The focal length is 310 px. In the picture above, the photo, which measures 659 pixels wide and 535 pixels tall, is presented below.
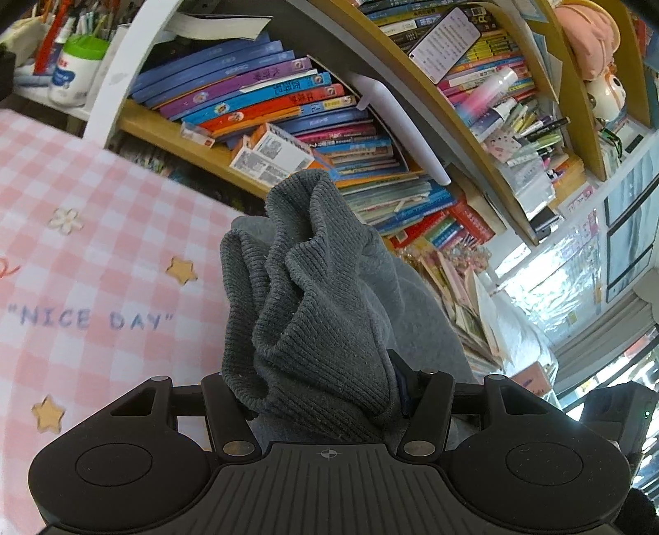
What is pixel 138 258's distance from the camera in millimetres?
257

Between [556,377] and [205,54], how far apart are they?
4028mm

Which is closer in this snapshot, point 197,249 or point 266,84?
point 197,249

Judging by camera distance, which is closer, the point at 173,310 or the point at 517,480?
the point at 517,480

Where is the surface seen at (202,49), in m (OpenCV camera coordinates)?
(-0.180, -0.333, 0.313)

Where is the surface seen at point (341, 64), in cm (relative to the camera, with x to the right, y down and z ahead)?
(1.8, -35.3, 40.4)

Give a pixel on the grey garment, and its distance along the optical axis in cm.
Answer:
[313,288], 9.0 cm

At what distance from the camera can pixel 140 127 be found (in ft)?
1.026

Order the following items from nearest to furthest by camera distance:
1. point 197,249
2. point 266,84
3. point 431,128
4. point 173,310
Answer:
1. point 173,310
2. point 197,249
3. point 266,84
4. point 431,128

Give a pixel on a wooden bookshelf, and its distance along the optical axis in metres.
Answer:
[203,157], 0.378 metres

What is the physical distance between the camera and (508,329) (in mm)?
1223

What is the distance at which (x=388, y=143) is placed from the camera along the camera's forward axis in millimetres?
482

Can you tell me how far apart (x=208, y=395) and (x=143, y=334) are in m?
0.181

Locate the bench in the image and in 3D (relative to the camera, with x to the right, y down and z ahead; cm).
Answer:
(82, 247), at (-22.6, -3.4, 21.4)

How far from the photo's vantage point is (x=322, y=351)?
89 millimetres

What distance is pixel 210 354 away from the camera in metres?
0.255

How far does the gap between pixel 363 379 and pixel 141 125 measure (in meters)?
0.426

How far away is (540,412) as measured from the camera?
68mm

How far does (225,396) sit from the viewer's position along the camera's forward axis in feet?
0.276

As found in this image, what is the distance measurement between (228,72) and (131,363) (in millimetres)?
393
